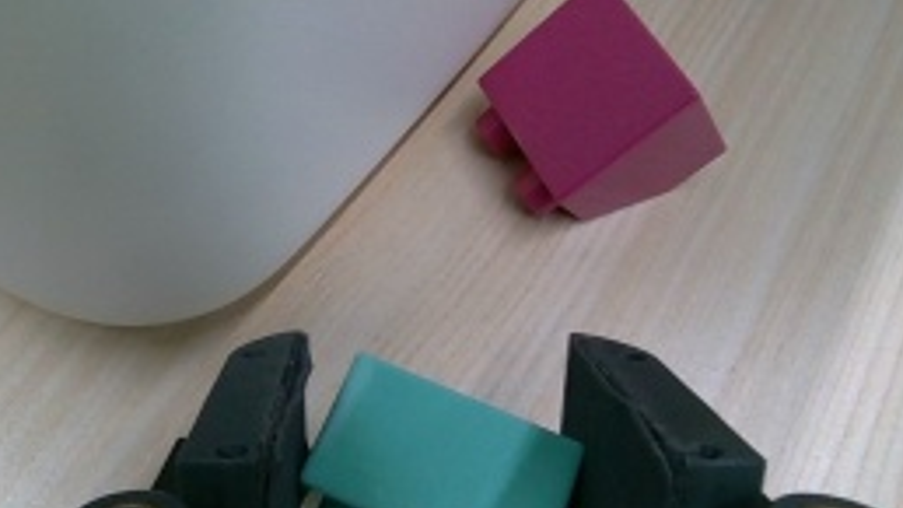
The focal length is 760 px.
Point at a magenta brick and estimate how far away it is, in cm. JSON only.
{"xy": [600, 113], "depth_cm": 13.4}
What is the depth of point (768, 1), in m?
0.183
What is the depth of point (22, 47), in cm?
6.8
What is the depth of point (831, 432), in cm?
13.6
